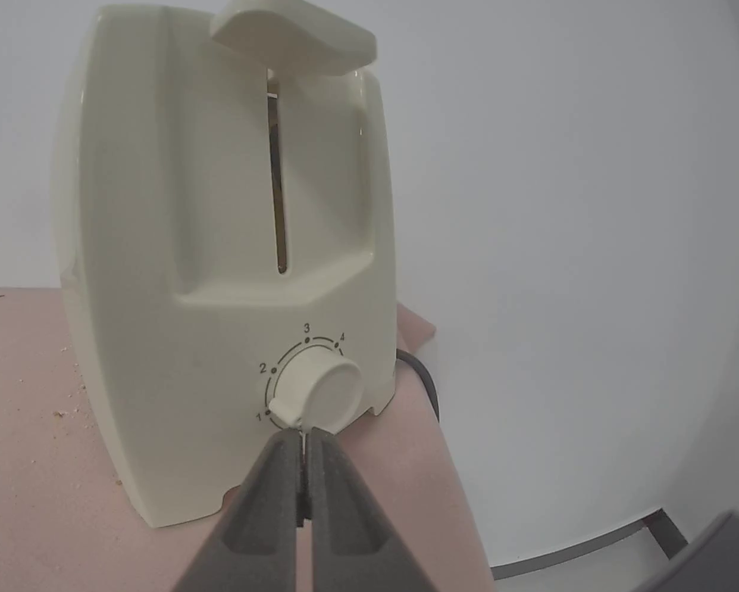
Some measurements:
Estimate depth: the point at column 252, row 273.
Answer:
approx. 8.6 cm
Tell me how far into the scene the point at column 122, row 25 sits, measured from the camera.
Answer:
approx. 4.0 cm
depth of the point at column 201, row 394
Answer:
approx. 7.4 cm
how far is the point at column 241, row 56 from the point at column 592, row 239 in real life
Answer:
approx. 43.5 cm
